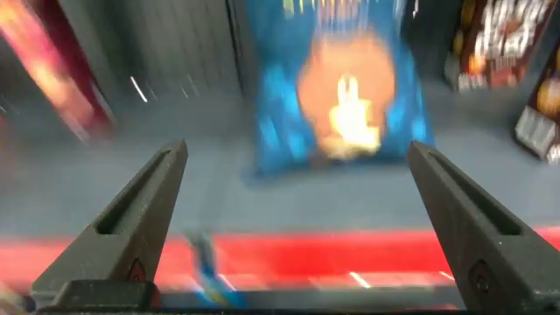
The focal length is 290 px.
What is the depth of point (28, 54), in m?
0.327
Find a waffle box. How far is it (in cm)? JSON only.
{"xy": [502, 24], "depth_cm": 36.6}
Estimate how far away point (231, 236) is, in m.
0.247
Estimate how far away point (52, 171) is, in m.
0.340
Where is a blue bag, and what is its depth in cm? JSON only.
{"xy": [341, 108], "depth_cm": 24.8}
